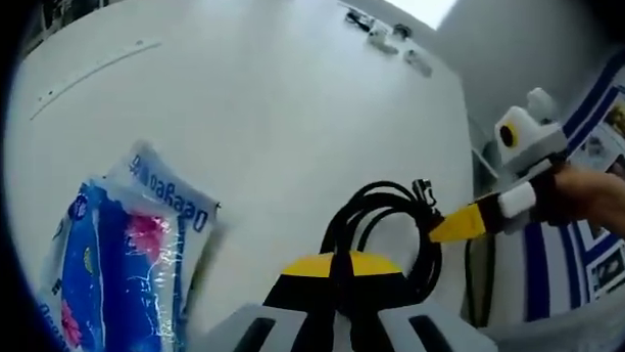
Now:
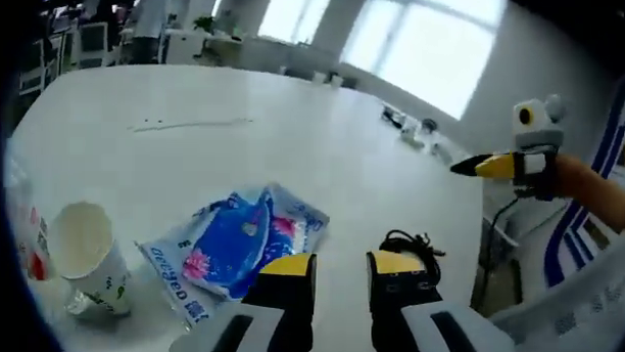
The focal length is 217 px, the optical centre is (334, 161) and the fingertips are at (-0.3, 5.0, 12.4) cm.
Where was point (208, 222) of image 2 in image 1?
[65, 249]
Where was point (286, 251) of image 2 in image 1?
[144, 289]
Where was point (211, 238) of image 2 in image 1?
[69, 280]
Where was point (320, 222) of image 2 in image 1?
[203, 213]
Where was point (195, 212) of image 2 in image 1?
[56, 229]
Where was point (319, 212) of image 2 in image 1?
[199, 194]
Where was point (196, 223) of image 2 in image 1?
[60, 250]
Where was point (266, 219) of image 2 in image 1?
[96, 240]
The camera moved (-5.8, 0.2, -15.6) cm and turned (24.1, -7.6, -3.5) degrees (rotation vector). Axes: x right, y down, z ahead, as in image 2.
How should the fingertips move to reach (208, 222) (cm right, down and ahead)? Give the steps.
In image 1: (65, 249)
Lens distortion: too large to triangulate
Depth ≈ 20.8 cm
Right of the camera ≈ -14.2 cm
Down from the camera ≈ 6.9 cm
From the fingertips = (right, down, depth) - fingertips = (-14.2, 6.9, 20.8) - (-0.3, 5.0, 12.4) = (-13.9, 1.9, 8.4) cm
If I closed now, would that point be between the fingertips? no
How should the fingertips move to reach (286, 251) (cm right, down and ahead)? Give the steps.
In image 1: (144, 289)
Lens distortion: too large to triangulate
Depth ≈ 20.8 cm
Right of the camera ≈ -5.0 cm
Down from the camera ≈ 9.3 cm
From the fingertips = (right, down, depth) - fingertips = (-5.0, 9.3, 20.8) - (-0.3, 5.0, 12.4) = (-4.7, 4.3, 8.4) cm
If I closed now, would that point be between the fingertips? no
